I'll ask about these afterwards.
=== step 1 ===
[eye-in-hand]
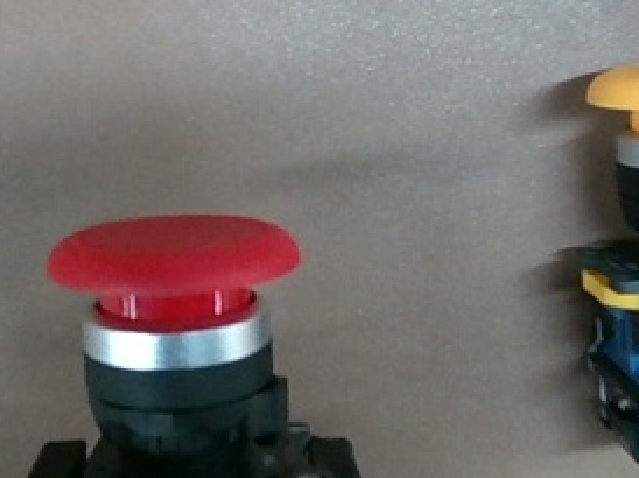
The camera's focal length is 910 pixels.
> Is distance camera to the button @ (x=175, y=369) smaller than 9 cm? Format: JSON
{"estimate": false}
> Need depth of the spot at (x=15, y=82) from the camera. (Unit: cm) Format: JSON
{"estimate_cm": 18.0}
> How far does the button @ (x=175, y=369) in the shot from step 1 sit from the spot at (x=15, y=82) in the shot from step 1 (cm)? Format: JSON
{"estimate_cm": 8.1}
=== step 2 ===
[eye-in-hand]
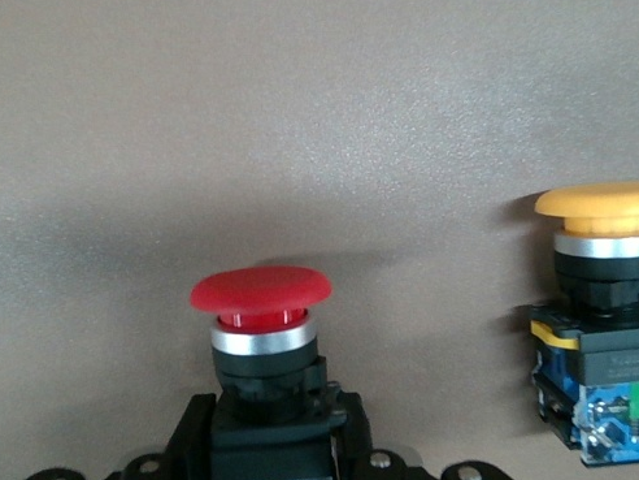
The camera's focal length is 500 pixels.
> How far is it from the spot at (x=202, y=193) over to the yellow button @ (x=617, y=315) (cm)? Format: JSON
{"estimate_cm": 12.7}
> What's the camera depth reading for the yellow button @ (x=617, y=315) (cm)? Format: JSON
{"estimate_cm": 14.0}
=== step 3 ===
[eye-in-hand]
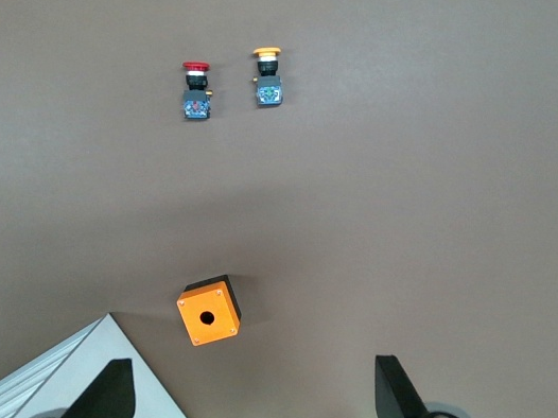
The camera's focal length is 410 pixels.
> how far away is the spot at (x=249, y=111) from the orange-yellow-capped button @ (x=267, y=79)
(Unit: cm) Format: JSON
{"estimate_cm": 6.0}
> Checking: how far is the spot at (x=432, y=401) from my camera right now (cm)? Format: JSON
{"estimate_cm": 70.1}
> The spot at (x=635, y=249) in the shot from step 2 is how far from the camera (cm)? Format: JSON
{"estimate_cm": 13.6}
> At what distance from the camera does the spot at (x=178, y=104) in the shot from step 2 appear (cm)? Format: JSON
{"estimate_cm": 15.8}
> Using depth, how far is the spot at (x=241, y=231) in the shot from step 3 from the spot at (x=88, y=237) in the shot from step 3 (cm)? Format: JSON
{"estimate_cm": 24.7}
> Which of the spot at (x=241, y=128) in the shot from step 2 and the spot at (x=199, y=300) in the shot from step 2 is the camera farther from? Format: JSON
{"estimate": "spot at (x=241, y=128) in the shot from step 2"}
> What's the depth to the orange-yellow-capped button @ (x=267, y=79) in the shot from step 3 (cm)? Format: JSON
{"estimate_cm": 57.7}
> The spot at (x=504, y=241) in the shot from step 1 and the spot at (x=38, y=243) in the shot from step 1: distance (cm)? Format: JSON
{"estimate_cm": 9.8}
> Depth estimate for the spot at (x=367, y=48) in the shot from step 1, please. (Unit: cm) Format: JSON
{"estimate_cm": 18.4}
